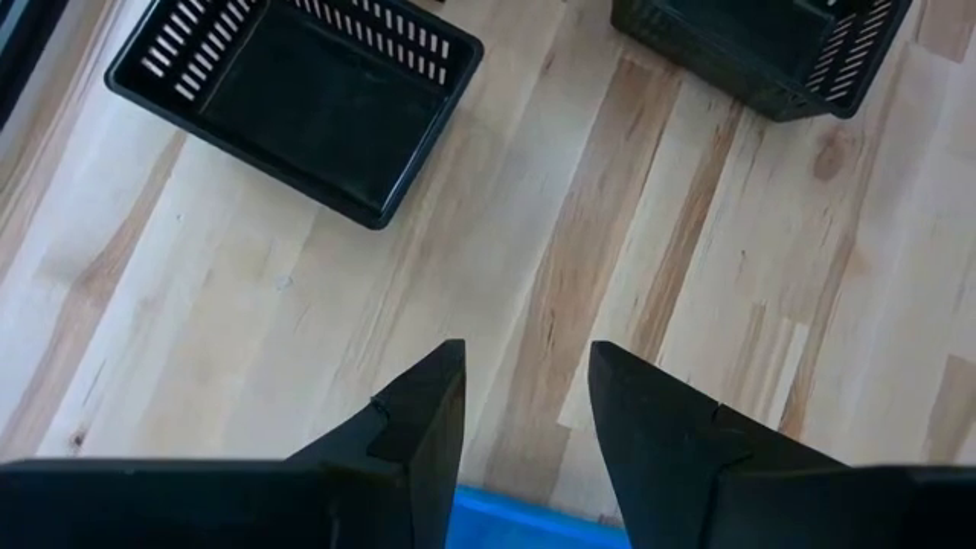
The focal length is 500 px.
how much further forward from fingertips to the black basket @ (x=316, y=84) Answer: 23 cm
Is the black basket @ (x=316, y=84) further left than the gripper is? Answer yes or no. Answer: Yes
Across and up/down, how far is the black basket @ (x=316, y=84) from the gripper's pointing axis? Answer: 12 cm to the left, then 6 cm up
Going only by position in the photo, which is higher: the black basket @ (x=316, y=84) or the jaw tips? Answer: The black basket @ (x=316, y=84)
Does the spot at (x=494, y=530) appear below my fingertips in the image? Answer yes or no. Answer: Yes
